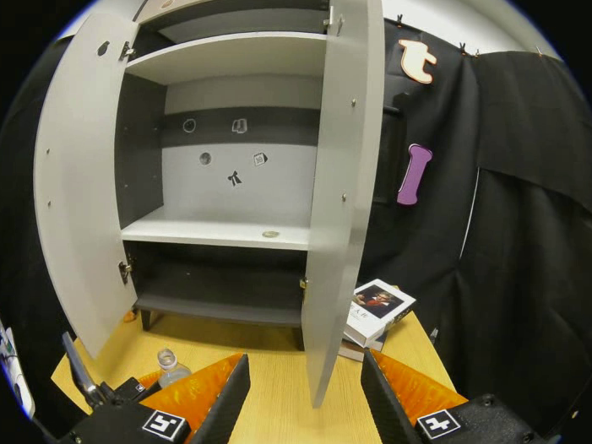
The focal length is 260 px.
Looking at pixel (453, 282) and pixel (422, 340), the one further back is pixel (453, 282).
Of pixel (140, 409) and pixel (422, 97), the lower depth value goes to pixel (140, 409).
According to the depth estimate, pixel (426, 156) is 984 mm from the camera.
